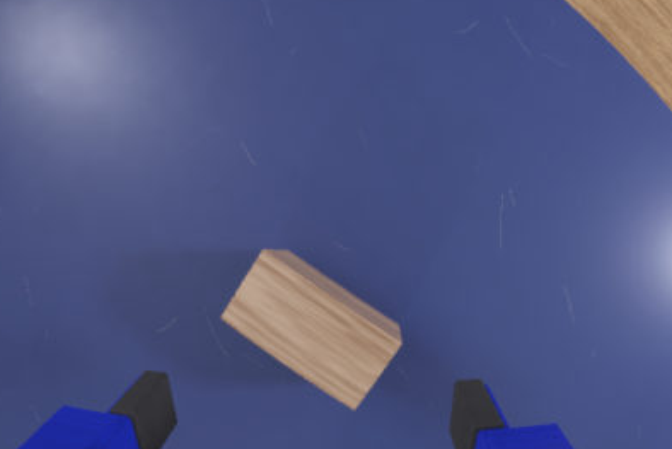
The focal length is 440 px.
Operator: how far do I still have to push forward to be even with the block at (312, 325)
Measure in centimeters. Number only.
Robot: 6.2
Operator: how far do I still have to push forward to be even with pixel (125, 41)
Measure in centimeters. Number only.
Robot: 17.1
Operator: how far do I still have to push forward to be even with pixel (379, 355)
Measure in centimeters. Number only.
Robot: 5.7
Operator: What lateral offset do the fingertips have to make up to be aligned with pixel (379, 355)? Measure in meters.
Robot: right 0.028
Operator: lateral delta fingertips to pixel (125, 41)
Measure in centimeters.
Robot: left 16.2
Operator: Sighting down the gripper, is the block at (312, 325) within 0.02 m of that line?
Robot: Yes
